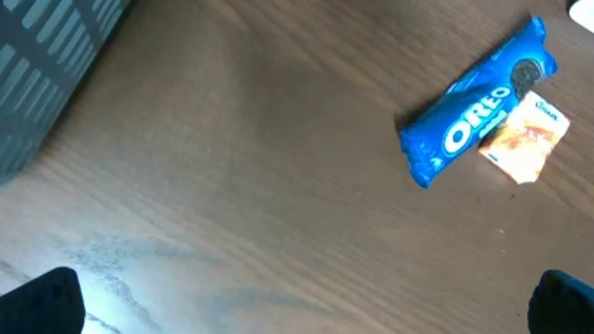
<question>How far forward must the end effector still travel before its fingertips come level with the blue packet in centimeters? Number only.</question>
<answer>31.0</answer>
<question>Tell me the sideways offset of the blue packet relative to the end effector. Use centimeters.</question>
<answer>right 15.4</answer>
